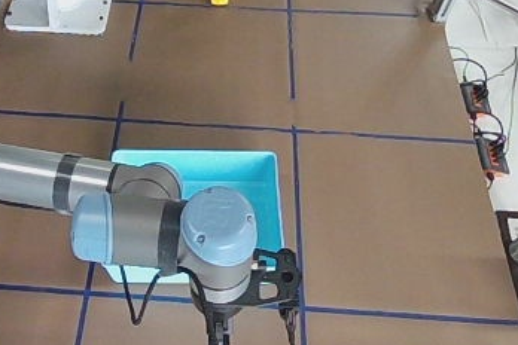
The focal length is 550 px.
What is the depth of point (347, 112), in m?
1.270
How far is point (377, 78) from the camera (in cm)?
132.9
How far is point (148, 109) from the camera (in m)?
1.270
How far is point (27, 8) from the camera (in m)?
1.444
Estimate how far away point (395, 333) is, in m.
0.981
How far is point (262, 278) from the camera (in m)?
0.663
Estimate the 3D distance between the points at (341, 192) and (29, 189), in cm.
68.7
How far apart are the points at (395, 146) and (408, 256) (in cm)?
26.3
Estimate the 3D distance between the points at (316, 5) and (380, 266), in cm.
74.3
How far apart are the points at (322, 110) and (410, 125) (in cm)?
19.9
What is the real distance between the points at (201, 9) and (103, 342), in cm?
87.8
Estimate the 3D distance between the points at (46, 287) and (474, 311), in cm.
78.8
